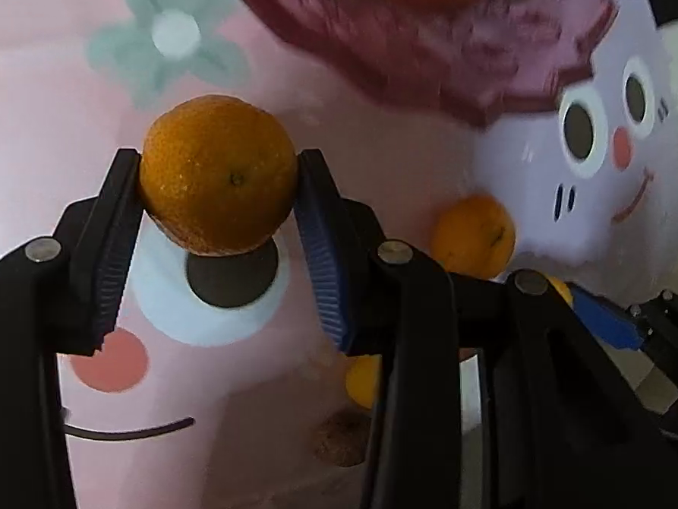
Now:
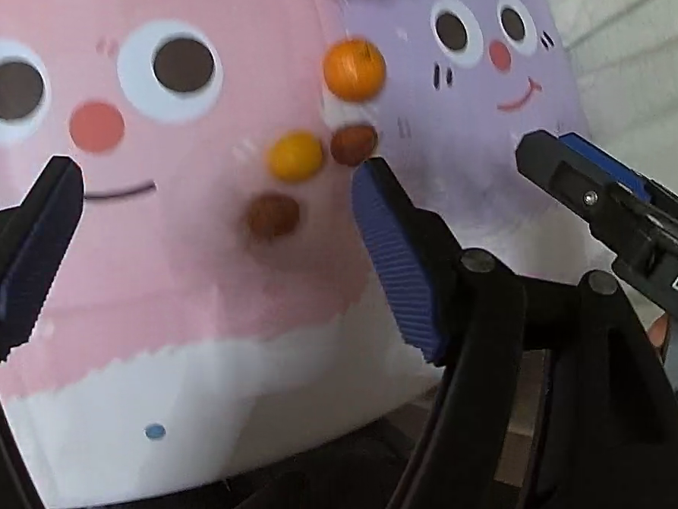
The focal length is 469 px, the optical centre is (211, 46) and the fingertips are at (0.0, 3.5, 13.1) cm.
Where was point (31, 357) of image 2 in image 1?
out of view
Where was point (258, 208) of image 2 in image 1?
[327, 430]
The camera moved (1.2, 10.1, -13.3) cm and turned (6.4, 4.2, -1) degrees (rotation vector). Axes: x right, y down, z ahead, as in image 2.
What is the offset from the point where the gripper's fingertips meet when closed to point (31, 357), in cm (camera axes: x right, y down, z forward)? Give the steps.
Same point in image 1: out of view, so can't triangulate
Depth ≈ 21.5 cm
Right of the camera ≈ -10.5 cm
Down from the camera ≈ 18.2 cm
From the fingertips = (right, down, depth) - fingertips = (-10.5, 18.2, 21.5) - (0.0, 3.5, 13.1) = (-10.5, 14.7, 8.4) cm
Between the fingers? no
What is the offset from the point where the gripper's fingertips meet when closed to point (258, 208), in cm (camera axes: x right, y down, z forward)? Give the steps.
Same point in image 1: (327, 430)
Lens distortion: too large to triangulate
Depth ≈ 26.7 cm
Right of the camera ≈ 2.8 cm
Down from the camera ≈ 9.6 cm
From the fingertips = (right, down, depth) - fingertips = (2.8, 9.6, 26.7) - (0.0, 3.5, 13.1) = (2.8, 6.1, 13.6) cm
Between the fingers? no
